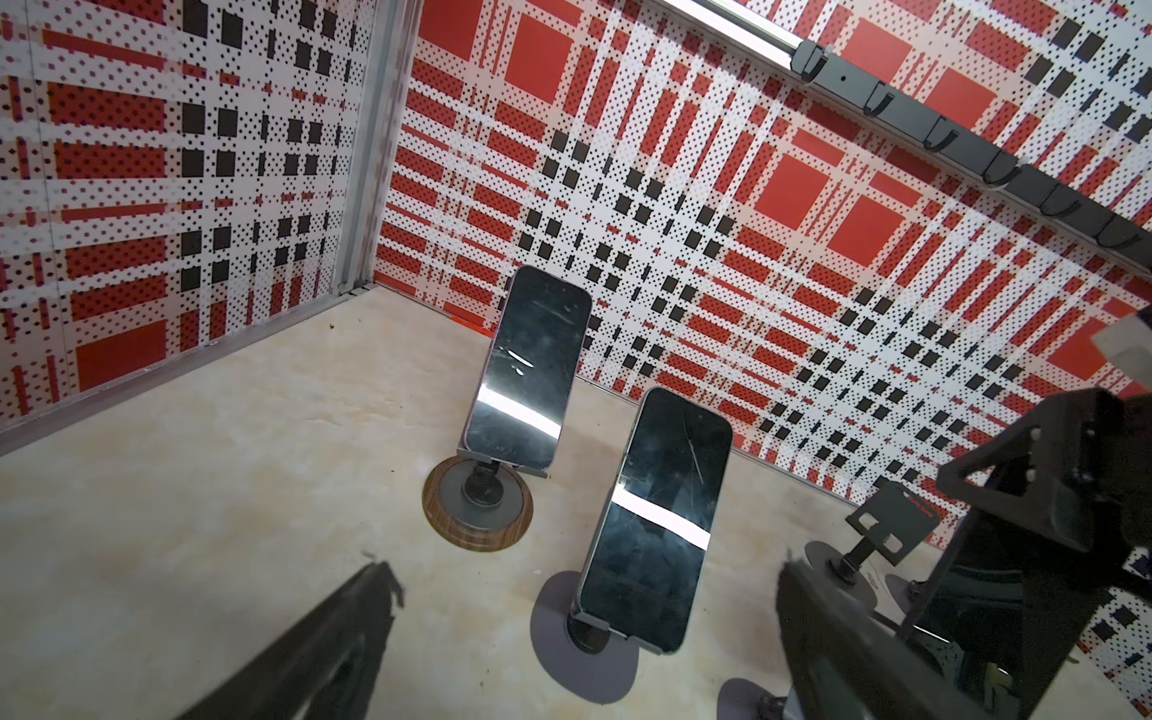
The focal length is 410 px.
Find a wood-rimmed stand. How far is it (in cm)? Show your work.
Location: (492, 530)
Opposite edges: (422, 491), (531, 519)
Span in pixels = √((531 − 422)² + (519 − 491)²) = 113 px
Actual span ≈ 9.2 cm
Distance = focal length × actual span / span in pixels = 410 × 9.2 / 113 = 33.4 cm
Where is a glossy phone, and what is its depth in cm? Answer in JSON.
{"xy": [654, 524], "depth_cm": 26.4}
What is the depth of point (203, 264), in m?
0.392
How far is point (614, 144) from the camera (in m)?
0.536
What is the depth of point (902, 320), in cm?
59.2
